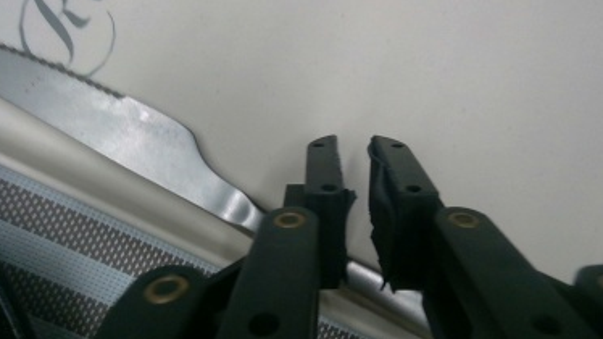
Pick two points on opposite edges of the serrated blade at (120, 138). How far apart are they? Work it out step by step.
Real span: about 2.1 cm
Edges: (109, 159), (140, 103)
Span in pixels = sqrt((140 - 109)^2 + (159 - 103)^2) = 64 px
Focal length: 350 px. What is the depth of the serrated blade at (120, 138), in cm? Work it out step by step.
Depth = focal length * real span / span in pixels = 350 * 2.1 / 64 = 11.5 cm
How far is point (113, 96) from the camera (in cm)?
11.6
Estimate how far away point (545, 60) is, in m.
0.137
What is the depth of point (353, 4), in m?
0.129
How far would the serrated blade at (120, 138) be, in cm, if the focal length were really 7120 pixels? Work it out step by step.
Depth = focal length * real span / span in pixels = 7120 * 2.1 / 64 = 233.6 cm
